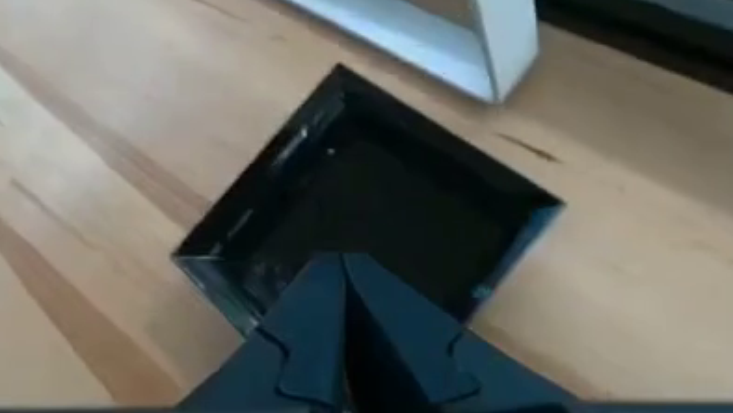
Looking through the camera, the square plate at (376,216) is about 14.7 centimeters away.
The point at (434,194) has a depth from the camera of 14.5 centimeters.
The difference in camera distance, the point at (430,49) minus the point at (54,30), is -5.0 centimeters.
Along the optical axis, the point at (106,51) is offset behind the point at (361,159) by 4.5 centimeters.
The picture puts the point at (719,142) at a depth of 13.5 centimeters.
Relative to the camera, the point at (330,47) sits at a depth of 17.2 centimeters.
